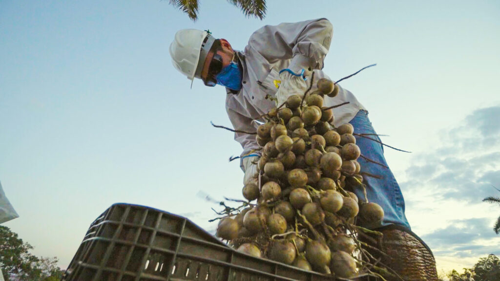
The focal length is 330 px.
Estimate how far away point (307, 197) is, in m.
0.79
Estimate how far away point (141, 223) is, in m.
0.56
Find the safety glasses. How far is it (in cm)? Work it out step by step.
Position in the image: (213, 70)
Endpoints: (209, 86), (218, 54)
Size in the image = sqrt((218 - 209)^2 + (86 - 54)^2) = 33 px
Real size ≈ 16.5 cm
Depth = focal length * real size / size in the image = 330 * 16.5 / 33 = 165.0 cm
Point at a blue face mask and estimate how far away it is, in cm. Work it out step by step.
Position in the image: (230, 77)
Endpoints: (228, 65), (233, 89)
Size in the image = sqrt((233 - 228)^2 + (89 - 65)^2) = 25 px
Real size ≈ 12.0 cm
Depth = focal length * real size / size in the image = 330 * 12.0 / 25 = 158.4 cm
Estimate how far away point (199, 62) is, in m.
1.68
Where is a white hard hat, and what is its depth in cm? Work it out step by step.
Position in the image: (190, 51)
Endpoints: (184, 74), (196, 29)
Size in the image = sqrt((196 - 184)^2 + (74 - 29)^2) = 47 px
Real size ≈ 24.2 cm
Depth = focal length * real size / size in the image = 330 * 24.2 / 47 = 169.9 cm
